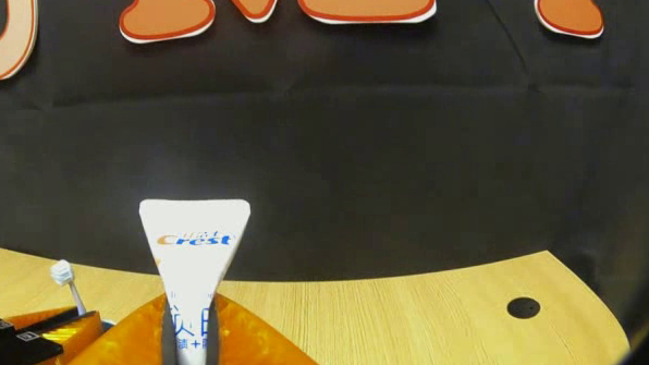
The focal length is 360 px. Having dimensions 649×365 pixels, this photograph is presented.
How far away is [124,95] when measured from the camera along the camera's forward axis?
35.6cm

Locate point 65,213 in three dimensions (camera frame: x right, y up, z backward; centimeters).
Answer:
(-38.4, -6.5, -42.4)

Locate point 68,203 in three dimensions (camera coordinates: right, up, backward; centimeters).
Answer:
(-37.4, -4.5, -41.7)

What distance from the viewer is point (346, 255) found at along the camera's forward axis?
45.6 cm

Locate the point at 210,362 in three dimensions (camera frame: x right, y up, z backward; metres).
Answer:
(-0.028, -0.064, -0.092)

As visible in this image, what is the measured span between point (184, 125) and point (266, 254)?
0.712 ft

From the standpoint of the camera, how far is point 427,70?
1.157ft

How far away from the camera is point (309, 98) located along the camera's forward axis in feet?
1.20

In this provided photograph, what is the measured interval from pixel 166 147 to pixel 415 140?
29.4 cm

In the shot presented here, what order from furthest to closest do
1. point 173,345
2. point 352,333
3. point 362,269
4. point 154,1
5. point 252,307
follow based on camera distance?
point 362,269, point 252,307, point 352,333, point 154,1, point 173,345

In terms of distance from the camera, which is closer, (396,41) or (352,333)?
(396,41)

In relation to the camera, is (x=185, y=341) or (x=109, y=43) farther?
(x=109, y=43)

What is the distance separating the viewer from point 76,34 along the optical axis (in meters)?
0.32

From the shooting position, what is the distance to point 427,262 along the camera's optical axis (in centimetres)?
46.8

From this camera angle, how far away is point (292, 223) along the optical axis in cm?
43.2

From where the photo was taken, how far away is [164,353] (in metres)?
0.09

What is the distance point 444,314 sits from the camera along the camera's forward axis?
398mm

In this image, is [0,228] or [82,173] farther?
[0,228]

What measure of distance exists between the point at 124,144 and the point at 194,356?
0.37m

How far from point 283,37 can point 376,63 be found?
0.10 meters

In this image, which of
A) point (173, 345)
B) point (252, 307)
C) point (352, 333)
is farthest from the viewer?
point (252, 307)

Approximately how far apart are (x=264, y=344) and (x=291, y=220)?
0.32 meters

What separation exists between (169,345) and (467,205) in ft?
1.34
